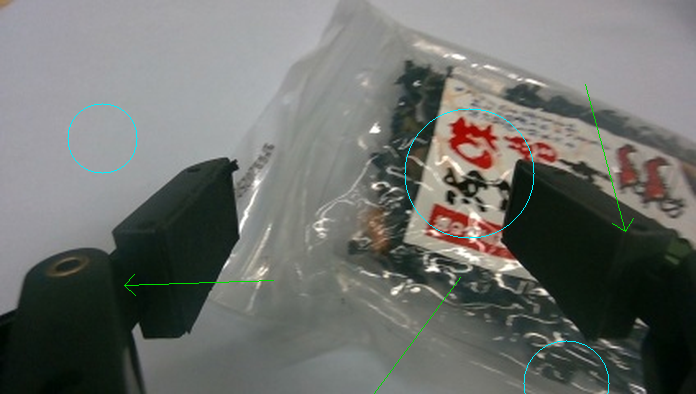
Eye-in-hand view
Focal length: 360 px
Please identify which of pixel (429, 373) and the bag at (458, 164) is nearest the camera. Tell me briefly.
Pixel (429, 373), I think.

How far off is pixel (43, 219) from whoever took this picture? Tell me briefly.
The camera is 0.120 meters from pixel (43, 219).

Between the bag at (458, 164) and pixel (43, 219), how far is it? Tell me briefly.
That's roughly 0.152 meters.

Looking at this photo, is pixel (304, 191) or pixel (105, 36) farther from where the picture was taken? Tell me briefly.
Pixel (105, 36), by depth.

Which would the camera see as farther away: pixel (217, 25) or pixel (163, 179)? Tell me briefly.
Pixel (217, 25) is farther.

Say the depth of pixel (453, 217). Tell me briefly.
I'd estimate 0.132 meters.

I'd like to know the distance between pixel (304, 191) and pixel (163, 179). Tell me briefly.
0.055 meters

